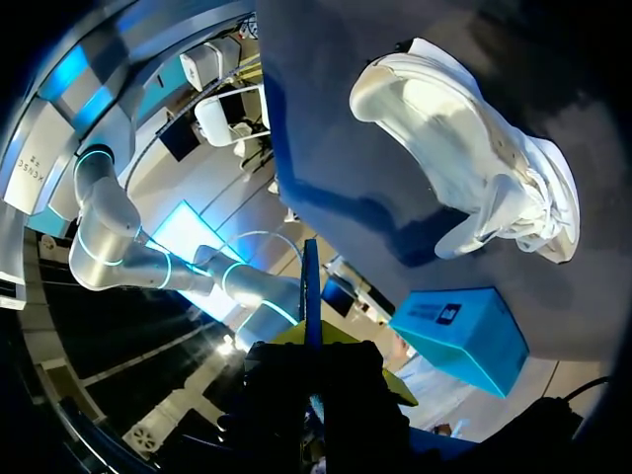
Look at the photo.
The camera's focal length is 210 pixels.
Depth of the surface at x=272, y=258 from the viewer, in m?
2.187 meters.

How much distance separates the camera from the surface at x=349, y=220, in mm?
611 millimeters.

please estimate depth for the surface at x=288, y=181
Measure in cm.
72.7 centimeters.

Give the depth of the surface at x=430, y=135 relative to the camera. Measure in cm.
16.4 centimeters.

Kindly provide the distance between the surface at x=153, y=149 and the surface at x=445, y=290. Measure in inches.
126.9 inches.

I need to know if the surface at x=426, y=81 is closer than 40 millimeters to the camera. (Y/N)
N.

